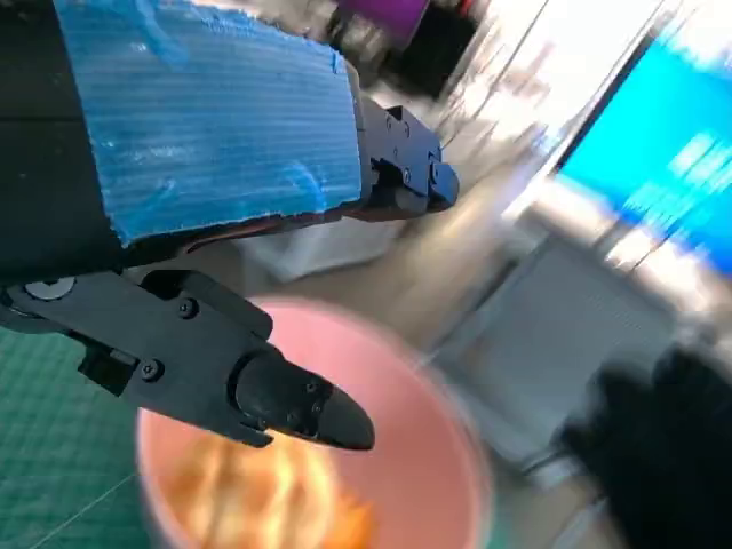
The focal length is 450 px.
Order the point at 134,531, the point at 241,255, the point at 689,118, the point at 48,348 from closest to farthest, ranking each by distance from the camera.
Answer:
the point at 134,531 < the point at 48,348 < the point at 689,118 < the point at 241,255

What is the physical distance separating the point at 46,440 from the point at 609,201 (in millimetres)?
1186

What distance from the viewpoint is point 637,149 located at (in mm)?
1042

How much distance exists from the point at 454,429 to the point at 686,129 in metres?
1.068

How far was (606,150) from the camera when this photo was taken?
1.056 meters

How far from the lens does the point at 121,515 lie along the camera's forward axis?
25.2 cm

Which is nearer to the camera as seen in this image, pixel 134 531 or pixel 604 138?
pixel 134 531

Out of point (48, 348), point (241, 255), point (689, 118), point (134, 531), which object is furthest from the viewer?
point (241, 255)

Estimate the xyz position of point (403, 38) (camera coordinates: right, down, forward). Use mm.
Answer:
(127, -783, 1459)

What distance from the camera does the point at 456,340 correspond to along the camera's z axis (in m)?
1.030

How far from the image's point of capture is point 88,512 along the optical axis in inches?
9.65

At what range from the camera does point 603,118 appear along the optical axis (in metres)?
1.031

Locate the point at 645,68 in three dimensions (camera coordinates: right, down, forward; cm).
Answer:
(61.9, -46.1, 97.7)

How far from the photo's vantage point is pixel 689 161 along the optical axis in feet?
3.384

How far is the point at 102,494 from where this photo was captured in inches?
10.04

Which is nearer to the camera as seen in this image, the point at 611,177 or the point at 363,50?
the point at 611,177

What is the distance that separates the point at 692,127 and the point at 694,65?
5.10 inches

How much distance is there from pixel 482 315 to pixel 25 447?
845 mm

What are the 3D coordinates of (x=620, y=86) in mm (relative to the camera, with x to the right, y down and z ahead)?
(576, -430, 1000)

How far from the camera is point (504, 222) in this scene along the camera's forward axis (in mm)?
1073

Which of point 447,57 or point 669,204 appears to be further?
point 447,57

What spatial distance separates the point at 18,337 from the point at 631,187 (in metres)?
1.201

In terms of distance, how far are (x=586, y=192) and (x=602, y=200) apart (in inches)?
1.74
